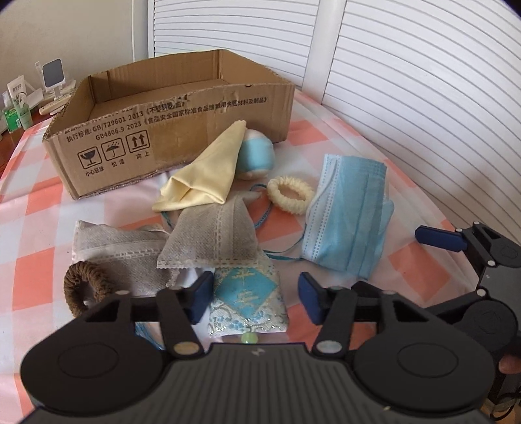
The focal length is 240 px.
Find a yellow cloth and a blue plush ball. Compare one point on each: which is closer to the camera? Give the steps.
Yellow cloth: at (205, 176), depth ≈ 16.9 cm
Blue plush ball: at (257, 153), depth ≈ 20.4 cm
Depths: 16.9 < 20.4
Closer: yellow cloth
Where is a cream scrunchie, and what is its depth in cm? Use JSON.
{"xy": [290, 194], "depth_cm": 22.1}
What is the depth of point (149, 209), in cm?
19.8
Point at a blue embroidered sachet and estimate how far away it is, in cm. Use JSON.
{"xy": [246, 300], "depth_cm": 13.3}
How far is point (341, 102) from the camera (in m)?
0.398
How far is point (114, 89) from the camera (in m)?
0.312
